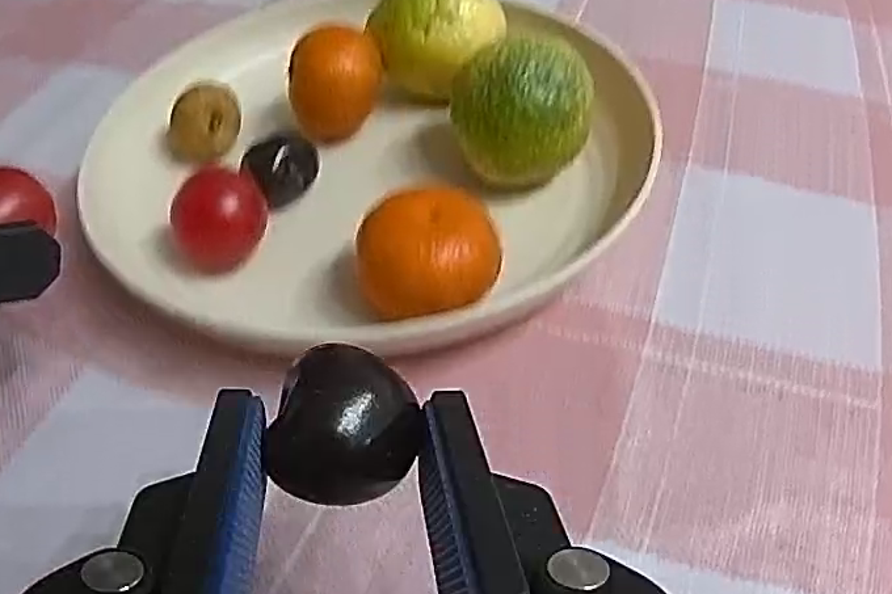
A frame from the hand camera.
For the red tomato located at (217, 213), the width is 3.1 cm.
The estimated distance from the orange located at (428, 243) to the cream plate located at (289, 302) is 5.3 cm.
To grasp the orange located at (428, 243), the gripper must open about 3.9 cm.
